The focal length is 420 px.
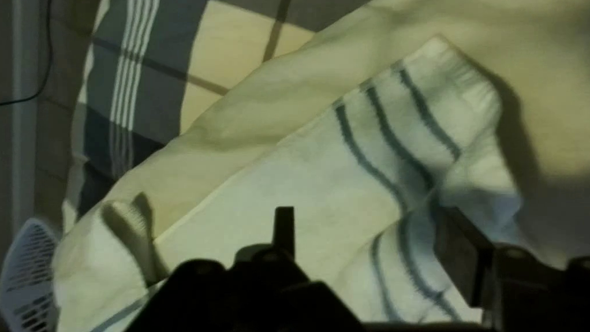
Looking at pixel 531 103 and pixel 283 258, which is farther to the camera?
pixel 531 103

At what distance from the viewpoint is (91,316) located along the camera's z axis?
41.3 centimetres

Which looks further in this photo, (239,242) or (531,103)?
(239,242)

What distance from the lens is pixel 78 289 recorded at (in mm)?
469

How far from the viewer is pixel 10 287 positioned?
1.579m

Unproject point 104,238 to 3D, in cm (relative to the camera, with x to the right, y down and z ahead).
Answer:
(-20.3, 7.8, 44.8)

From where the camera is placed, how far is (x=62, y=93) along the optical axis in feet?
5.437

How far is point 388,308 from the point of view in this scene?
241 millimetres

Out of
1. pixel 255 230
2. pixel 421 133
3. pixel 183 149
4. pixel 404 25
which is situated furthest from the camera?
pixel 183 149

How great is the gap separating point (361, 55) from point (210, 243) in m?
0.197

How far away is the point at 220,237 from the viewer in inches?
13.84

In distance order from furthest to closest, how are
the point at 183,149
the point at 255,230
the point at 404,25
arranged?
the point at 183,149, the point at 255,230, the point at 404,25

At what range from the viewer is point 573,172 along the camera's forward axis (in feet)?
0.715

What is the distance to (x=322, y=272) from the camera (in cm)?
27.8

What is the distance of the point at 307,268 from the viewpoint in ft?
0.942

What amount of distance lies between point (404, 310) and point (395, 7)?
193mm

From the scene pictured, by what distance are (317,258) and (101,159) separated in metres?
0.355

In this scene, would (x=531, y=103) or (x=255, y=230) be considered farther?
(x=255, y=230)

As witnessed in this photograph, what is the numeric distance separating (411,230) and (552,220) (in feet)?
0.233

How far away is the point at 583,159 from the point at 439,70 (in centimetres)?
8.7

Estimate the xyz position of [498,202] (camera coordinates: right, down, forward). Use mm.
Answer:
(101, 18, 210)

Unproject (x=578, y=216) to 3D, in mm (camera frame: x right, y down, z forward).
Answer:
(145, 26, 217)

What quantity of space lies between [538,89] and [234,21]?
26.9 centimetres
